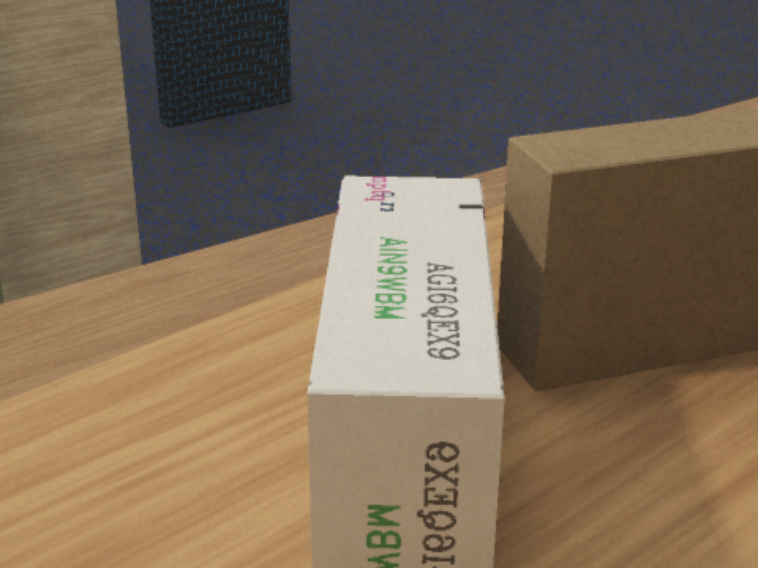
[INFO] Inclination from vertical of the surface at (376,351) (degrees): 90
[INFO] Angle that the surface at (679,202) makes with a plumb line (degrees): 0
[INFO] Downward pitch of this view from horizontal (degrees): 28
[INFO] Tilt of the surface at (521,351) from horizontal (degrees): 90
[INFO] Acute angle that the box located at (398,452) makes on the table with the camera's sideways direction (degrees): 88
